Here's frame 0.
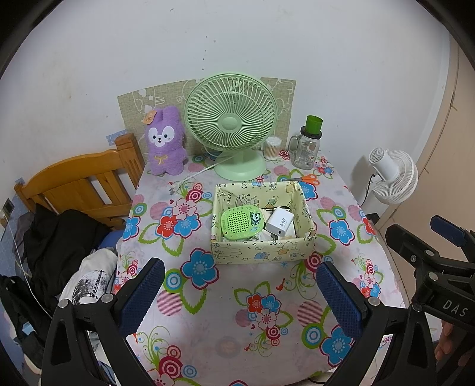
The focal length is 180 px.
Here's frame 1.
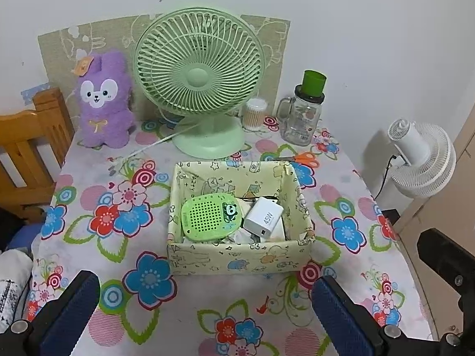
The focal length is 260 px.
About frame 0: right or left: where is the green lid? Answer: right
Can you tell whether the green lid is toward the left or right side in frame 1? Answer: right
